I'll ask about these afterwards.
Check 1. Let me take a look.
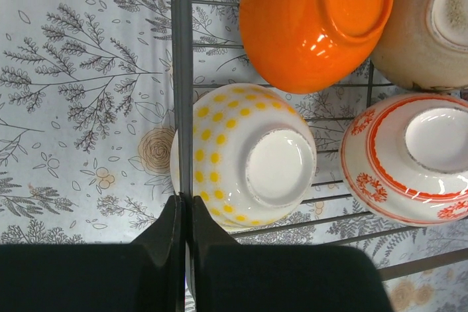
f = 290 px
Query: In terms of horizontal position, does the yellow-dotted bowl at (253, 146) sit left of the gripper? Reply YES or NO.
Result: NO
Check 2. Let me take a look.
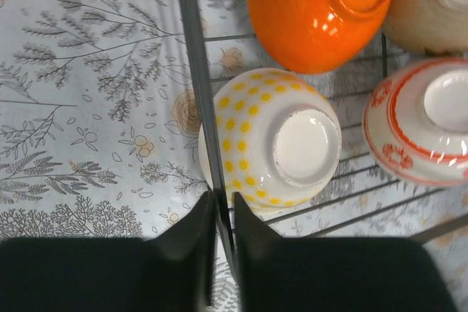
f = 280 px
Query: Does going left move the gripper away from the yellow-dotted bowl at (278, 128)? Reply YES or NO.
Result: YES
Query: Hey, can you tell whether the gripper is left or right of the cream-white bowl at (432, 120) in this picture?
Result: left
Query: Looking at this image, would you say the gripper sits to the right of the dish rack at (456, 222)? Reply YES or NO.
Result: NO
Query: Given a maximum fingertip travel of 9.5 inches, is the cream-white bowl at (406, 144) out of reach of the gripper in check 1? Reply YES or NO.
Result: NO
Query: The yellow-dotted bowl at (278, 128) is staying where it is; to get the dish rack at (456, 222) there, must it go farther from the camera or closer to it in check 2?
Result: closer
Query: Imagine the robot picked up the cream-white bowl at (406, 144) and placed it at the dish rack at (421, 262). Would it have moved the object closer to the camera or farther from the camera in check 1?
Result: farther
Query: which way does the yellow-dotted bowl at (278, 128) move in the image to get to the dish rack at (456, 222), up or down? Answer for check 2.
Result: down
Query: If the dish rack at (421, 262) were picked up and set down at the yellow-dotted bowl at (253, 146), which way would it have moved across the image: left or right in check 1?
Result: left
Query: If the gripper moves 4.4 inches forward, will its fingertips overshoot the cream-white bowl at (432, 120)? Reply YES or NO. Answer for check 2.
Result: YES
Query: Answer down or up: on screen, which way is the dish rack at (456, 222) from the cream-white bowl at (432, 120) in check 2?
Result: down
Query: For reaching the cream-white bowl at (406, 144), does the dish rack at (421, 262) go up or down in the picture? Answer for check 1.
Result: up
